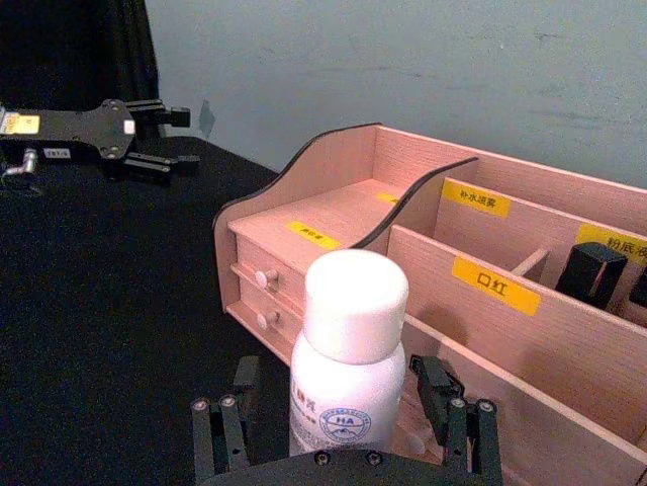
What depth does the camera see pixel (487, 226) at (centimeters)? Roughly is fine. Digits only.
28

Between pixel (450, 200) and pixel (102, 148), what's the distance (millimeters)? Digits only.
280

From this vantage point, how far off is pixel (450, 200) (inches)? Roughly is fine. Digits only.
12

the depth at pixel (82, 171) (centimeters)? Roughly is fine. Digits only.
64

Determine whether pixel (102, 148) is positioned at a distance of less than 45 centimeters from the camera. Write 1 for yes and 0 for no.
1

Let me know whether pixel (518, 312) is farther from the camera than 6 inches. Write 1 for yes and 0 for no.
1

